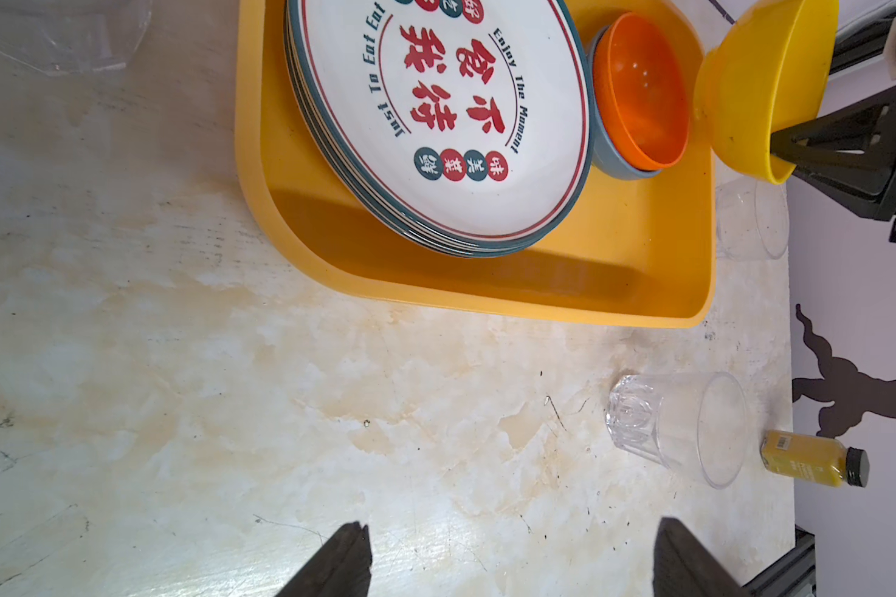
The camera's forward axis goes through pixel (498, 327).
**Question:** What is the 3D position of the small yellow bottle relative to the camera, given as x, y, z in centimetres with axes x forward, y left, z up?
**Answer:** (52.6, -37.9, -17.3)

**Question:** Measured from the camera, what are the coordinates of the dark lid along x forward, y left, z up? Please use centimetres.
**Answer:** (48.8, -41.9, -16.4)

